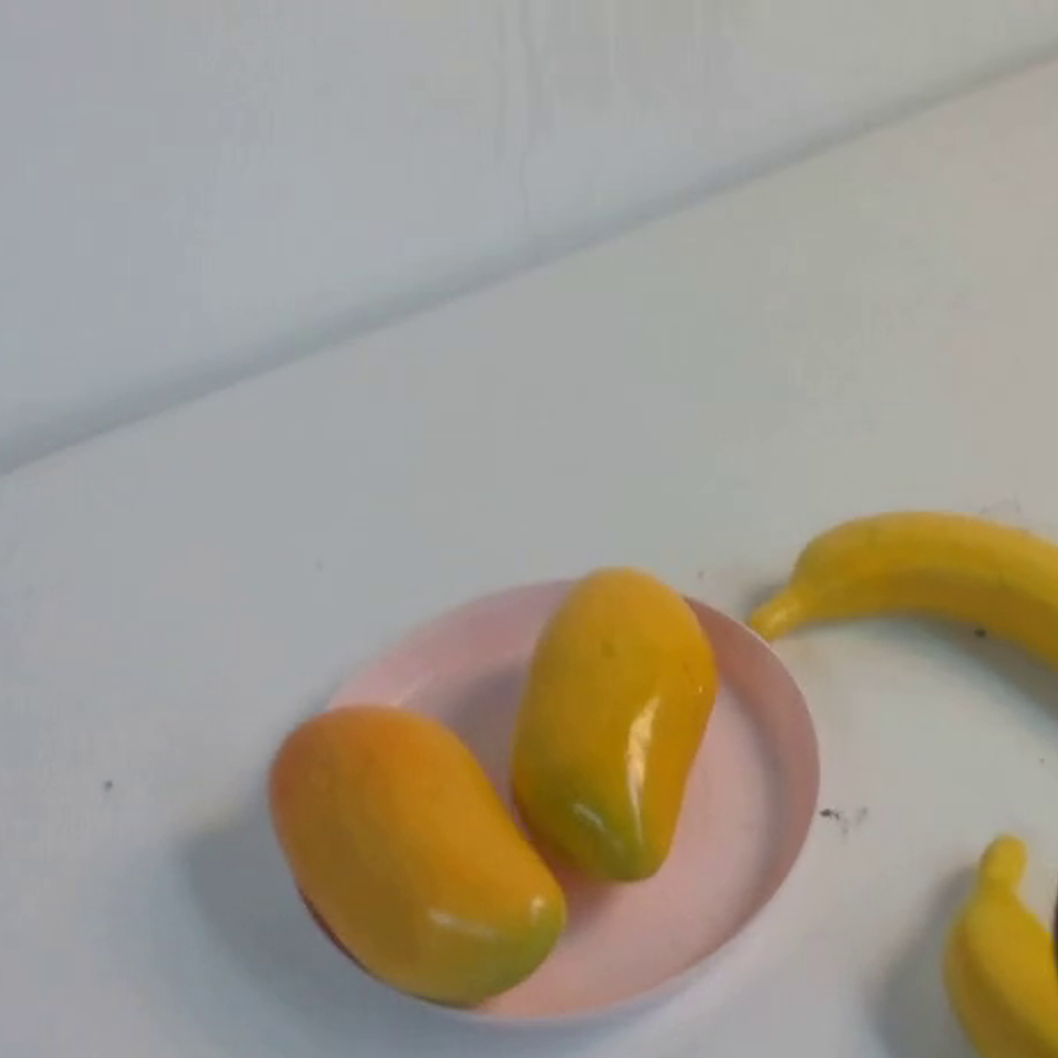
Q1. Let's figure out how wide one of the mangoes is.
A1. 65 millimetres.

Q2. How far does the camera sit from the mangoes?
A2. 408 millimetres.

